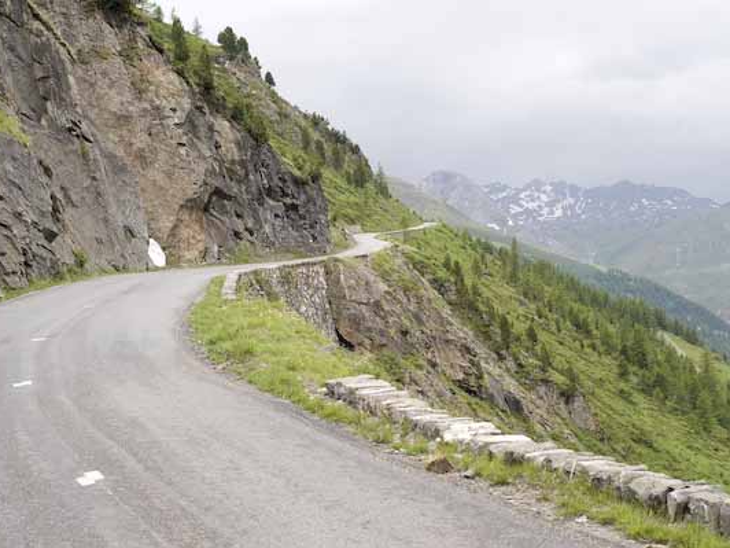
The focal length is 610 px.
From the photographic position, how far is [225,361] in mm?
17706

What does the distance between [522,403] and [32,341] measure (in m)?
53.8

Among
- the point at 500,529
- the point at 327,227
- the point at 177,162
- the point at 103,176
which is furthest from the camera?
the point at 327,227

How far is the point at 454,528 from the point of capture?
785 cm

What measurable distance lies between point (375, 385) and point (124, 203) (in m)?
36.4

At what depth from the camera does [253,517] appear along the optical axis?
7973 millimetres

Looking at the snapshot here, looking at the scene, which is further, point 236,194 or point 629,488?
point 236,194

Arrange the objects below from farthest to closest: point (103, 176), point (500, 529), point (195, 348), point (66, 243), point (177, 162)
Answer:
1. point (177, 162)
2. point (103, 176)
3. point (66, 243)
4. point (195, 348)
5. point (500, 529)

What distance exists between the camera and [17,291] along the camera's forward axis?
28.7 meters

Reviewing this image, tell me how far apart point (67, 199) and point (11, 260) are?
1014cm

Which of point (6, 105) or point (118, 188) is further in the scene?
point (118, 188)

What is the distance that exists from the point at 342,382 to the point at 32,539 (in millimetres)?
8137

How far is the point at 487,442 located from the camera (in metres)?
10.7

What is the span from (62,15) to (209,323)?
41477 mm

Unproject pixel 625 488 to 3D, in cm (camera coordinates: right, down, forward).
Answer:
(373, 307, 870)

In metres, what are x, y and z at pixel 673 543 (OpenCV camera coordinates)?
(3.79, 3.31, 7.44)

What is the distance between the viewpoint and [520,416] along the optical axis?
62.3m

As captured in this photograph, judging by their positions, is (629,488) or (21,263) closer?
(629,488)

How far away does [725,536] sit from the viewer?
7481 mm

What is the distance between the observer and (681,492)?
8.13 m

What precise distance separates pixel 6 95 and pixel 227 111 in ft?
98.7

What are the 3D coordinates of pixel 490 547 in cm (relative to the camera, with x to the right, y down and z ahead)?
(151, 327, 729)

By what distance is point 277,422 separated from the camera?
1239cm
